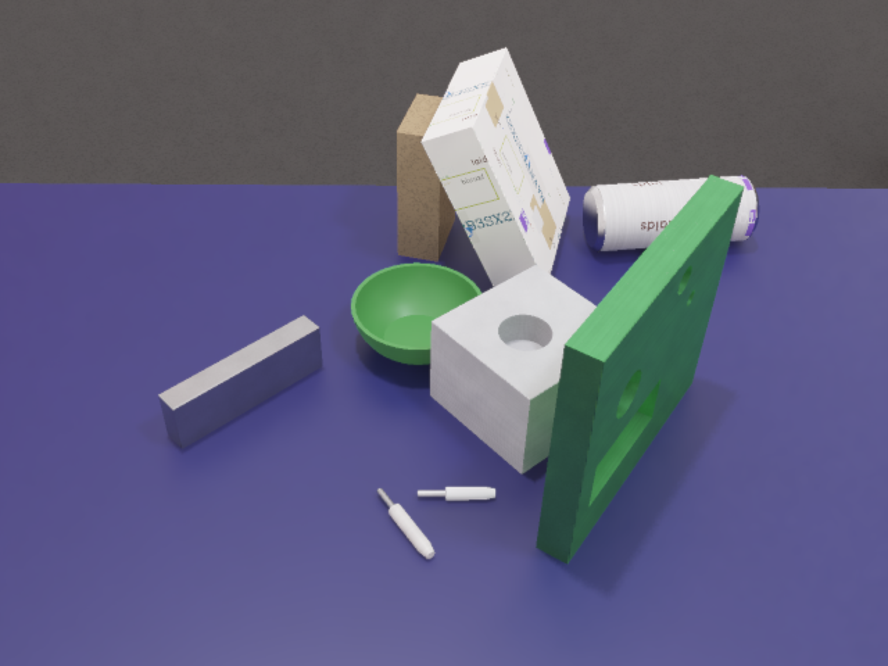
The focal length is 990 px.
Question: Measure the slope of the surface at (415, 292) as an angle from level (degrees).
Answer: 55

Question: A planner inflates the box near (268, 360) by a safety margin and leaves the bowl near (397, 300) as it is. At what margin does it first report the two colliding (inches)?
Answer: 1.0

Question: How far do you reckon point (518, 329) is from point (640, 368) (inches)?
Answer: 5.0

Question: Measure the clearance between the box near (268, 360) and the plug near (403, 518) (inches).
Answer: 4.5

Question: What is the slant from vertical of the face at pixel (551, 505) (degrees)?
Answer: 0

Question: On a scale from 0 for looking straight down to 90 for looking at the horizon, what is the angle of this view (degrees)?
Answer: 48

